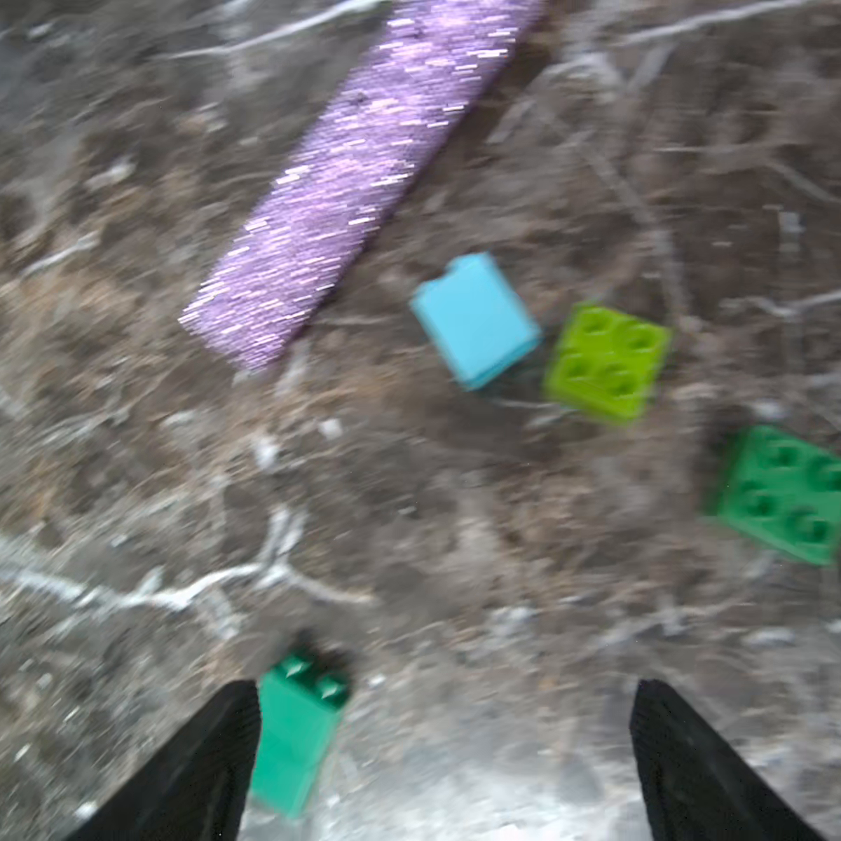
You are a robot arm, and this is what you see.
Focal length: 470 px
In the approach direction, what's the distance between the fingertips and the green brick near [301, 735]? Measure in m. 0.045 m in the pointing direction.
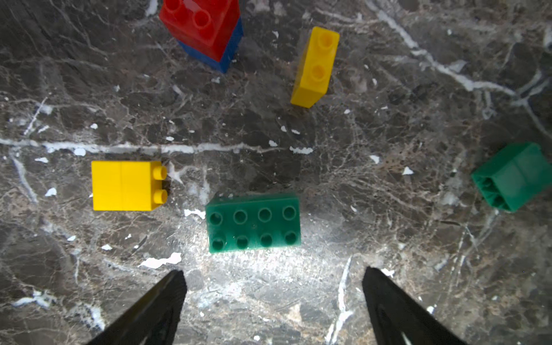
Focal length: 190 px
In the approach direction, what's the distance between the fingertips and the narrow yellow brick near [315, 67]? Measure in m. 0.056 m in the pointing direction.
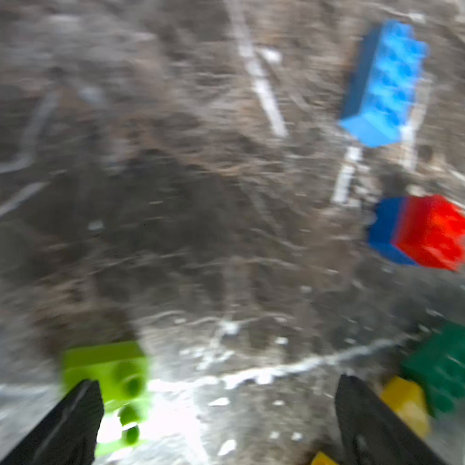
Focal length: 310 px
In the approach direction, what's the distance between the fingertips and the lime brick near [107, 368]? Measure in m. 0.015 m in the pointing direction.
